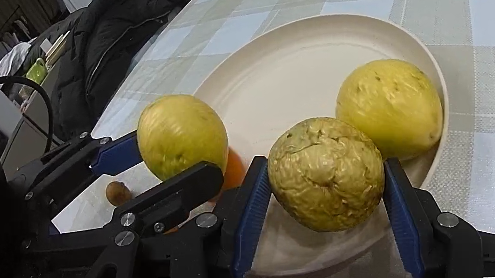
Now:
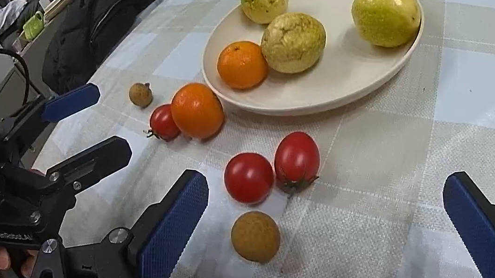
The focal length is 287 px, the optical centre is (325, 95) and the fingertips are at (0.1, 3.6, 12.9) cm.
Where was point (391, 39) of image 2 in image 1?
[407, 154]
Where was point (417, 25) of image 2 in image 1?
[438, 132]
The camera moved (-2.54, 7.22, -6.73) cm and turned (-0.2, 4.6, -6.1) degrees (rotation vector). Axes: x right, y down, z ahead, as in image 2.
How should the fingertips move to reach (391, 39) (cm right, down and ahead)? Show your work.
Match in image 1: (407, 154)
Lens distortion: small
Corrected for the turn = (407, 154) rotated by (0.2, -4.6, 6.1) degrees = (376, 159)
Shift in y = 159 - 39 = 120 px
Pixels from centre = 159 - 95 = 64 px
Depth = (focal length × move down - pixels from centre × move ahead) / shift = (287 × 7.22 - 64 × (-6.73)) / 120 = (2072.14 - (-430.72)) / 120 = 2502.86 / 120 = 20.9 cm
Right of the camera ≈ 4.9 cm
Down from the camera ≈ -4.2 cm
Offset = (right, down, depth) - fingertips = (4.9, -4.2, 20.9) - (0.1, 3.6, 12.9) = (4.8, -7.8, 8.0) cm
Is that point where the fingertips would close? no
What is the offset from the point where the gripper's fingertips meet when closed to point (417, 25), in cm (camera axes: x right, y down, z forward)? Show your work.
Match in image 1: (438, 132)
Lens distortion: small
Corrected for the turn = (438, 132) rotated by (0.2, -4.6, 6.1) degrees = (408, 140)
Shift in y = 140 - 25 = 115 px
Pixels from centre = 140 - 95 = 45 px
Depth = (focal length × move down - pixels from centre × move ahead) / shift = (287 × 7.22 - 45 × (-6.73)) / 115 = (2072.14 - (-302.85)) / 115 = 2374.99 / 115 = 20.7 cm
Right of the camera ≈ 7.0 cm
Down from the camera ≈ -5.3 cm
Offset = (right, down, depth) - fingertips = (7.0, -5.3, 20.7) - (0.1, 3.6, 12.9) = (6.9, -8.9, 7.8) cm
Is that point where the fingertips would close? no
